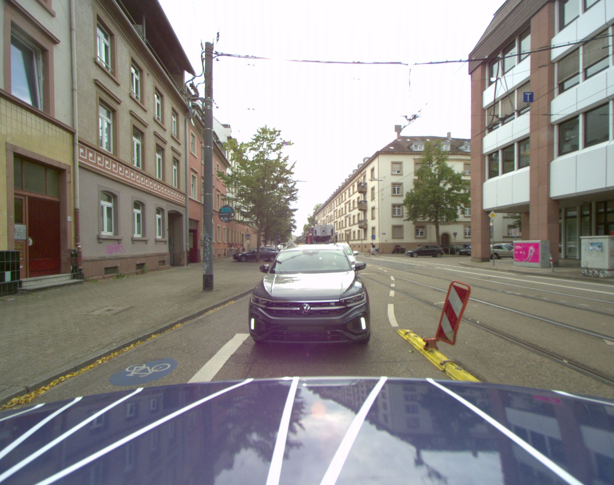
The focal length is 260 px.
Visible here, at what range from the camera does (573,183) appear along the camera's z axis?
13761 mm

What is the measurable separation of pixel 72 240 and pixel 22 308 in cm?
320

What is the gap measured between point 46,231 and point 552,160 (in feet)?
75.2

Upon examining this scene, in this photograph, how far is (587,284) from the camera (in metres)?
10.9

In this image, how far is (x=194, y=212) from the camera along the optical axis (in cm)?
1988

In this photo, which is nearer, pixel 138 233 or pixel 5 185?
pixel 5 185

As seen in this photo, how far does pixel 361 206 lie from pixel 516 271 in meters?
32.9

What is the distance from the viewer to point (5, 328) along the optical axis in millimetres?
4523

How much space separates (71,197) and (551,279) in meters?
19.6

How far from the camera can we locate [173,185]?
16564 mm

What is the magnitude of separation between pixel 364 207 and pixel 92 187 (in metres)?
40.3

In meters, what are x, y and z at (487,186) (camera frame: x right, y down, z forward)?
(12.97, -3.99, 19.42)

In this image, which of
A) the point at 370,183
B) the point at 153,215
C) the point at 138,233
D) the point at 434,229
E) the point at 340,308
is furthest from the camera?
the point at 370,183

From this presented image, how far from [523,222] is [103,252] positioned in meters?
28.2

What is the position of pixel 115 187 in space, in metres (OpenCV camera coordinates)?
(-8.05, -2.28, 10.59)

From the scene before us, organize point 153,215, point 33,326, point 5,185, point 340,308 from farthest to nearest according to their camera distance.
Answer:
point 153,215 > point 5,185 > point 33,326 > point 340,308

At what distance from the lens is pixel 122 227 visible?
10977mm

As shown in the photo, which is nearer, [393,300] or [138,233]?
[393,300]

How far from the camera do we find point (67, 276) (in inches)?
316

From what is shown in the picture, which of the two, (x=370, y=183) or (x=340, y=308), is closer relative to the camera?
(x=340, y=308)

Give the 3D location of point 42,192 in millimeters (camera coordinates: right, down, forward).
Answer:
(-8026, -1504, 7566)

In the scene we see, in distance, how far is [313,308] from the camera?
3.30 metres

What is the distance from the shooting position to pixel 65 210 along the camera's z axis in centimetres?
810
